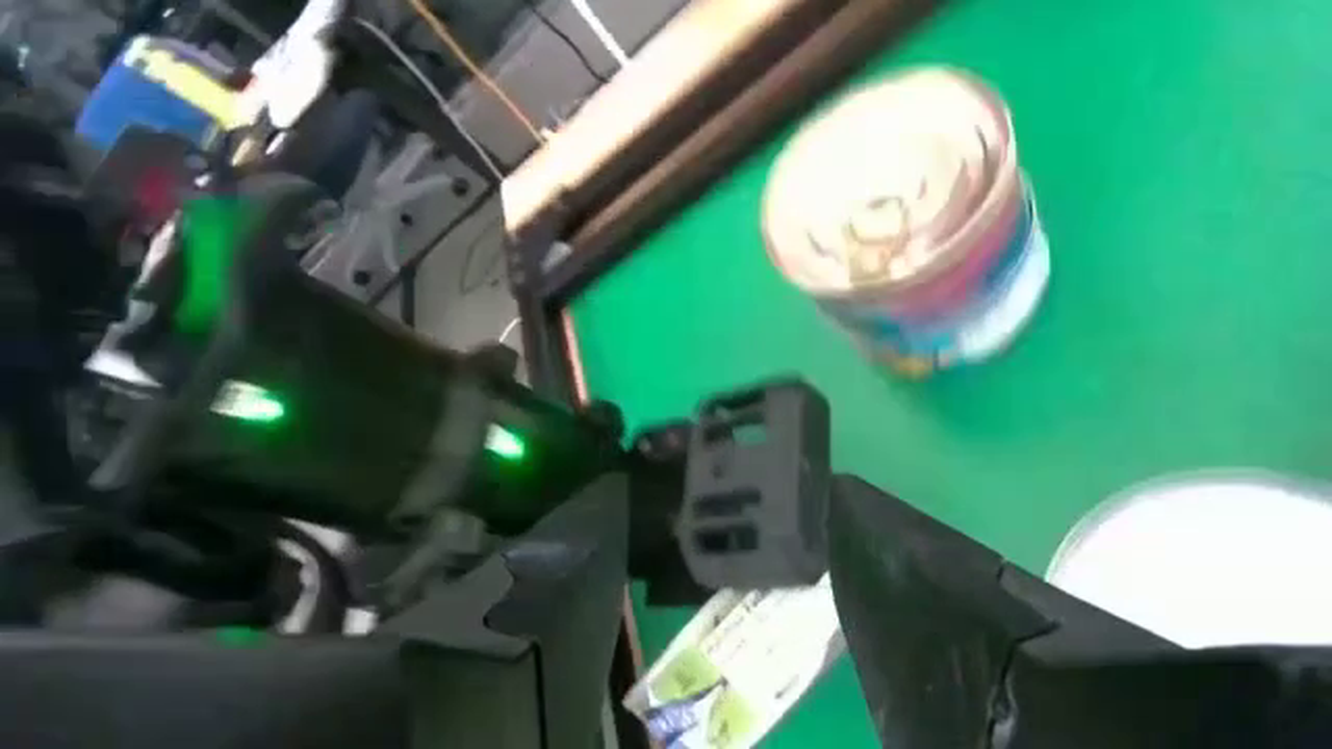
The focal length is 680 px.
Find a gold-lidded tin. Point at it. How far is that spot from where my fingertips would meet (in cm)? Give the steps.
Where the fingertips would meet: at (734, 498), depth ≈ 11.0 cm
Gold-lidded tin: at (904, 236), depth ≈ 21.5 cm
Ahead = object depth − fingertip depth = 21.5 − 11.0 = 10.5 cm
Right of the fingertips ≈ 6.4 cm
Down from the fingertips ≈ -6.5 cm
Distance = √(ahead² + right² + down²) = √(10.5² + 6.4² + (-6.5)²) = 13.9 cm
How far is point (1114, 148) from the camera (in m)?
0.258
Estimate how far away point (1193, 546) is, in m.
0.174
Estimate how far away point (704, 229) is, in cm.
38.3
